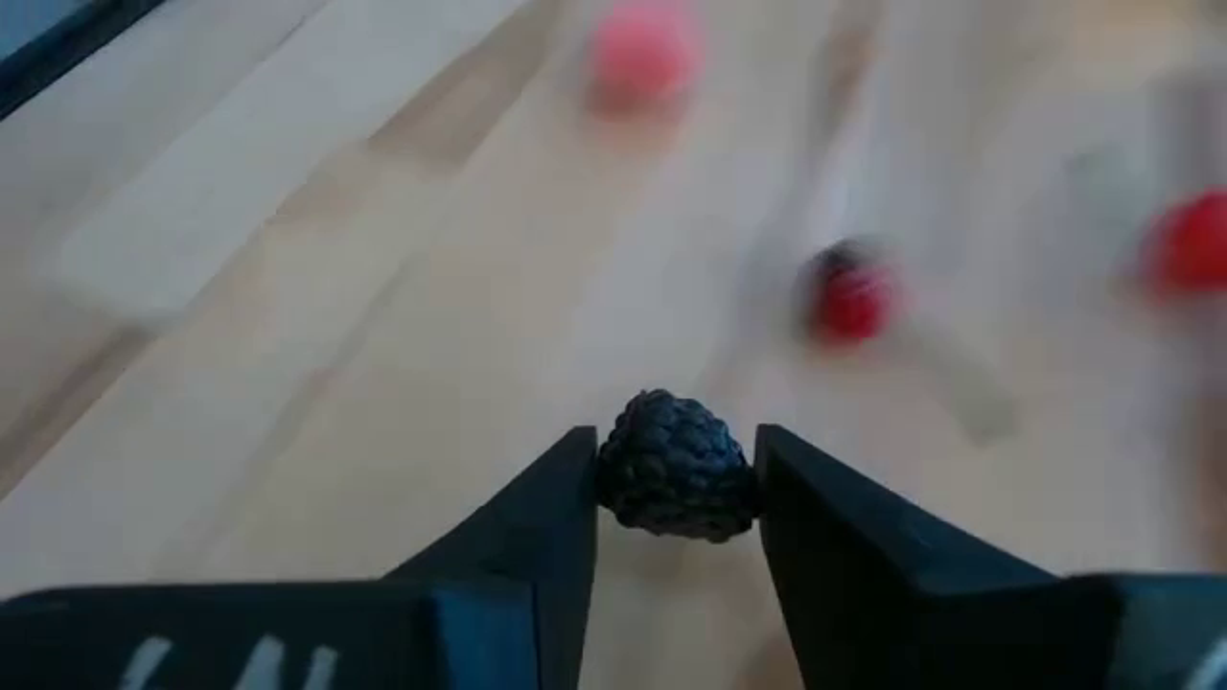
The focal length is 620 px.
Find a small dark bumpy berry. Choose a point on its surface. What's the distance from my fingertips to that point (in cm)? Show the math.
Where the fingertips would meet: at (684, 452), depth ≈ 10.9 cm
Small dark bumpy berry: at (675, 476), depth ≈ 9.6 cm
Forward = object depth − fingertip depth = 9.6 − 10.9 = -1.3 cm
Right of the fingertips ≈ -0.3 cm
Down from the fingertips ≈ 0.1 cm
Distance = √(forward² + right² + down²) = √((-1.3)² + (-0.3)² + 0.1²) = 1.3 cm
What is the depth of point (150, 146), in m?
0.174
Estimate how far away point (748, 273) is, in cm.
15.4
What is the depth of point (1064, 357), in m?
0.142
